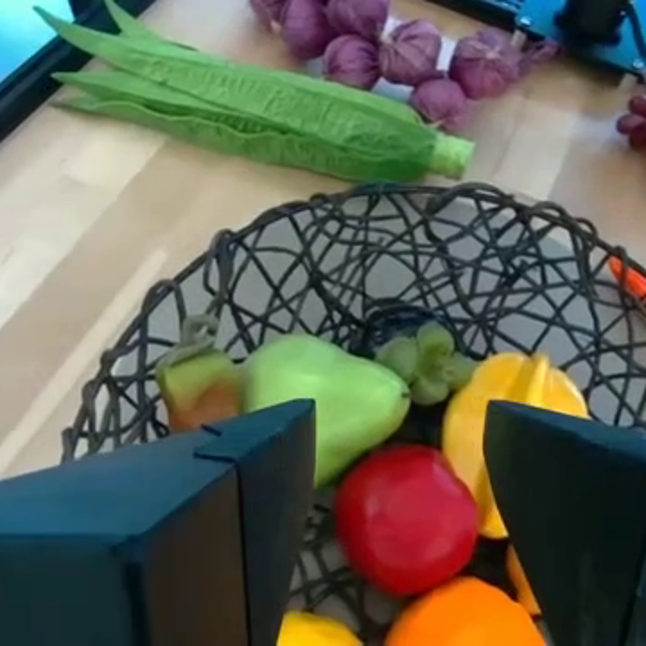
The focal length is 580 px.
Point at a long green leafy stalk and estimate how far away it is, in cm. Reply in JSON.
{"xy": [280, 117], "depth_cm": 40.9}
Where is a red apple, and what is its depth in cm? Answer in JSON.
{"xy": [404, 501], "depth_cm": 26.3}
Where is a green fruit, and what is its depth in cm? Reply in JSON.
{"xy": [300, 368], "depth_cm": 27.7}
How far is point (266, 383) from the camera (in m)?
0.274
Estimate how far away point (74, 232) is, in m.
0.388
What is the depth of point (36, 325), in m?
0.353
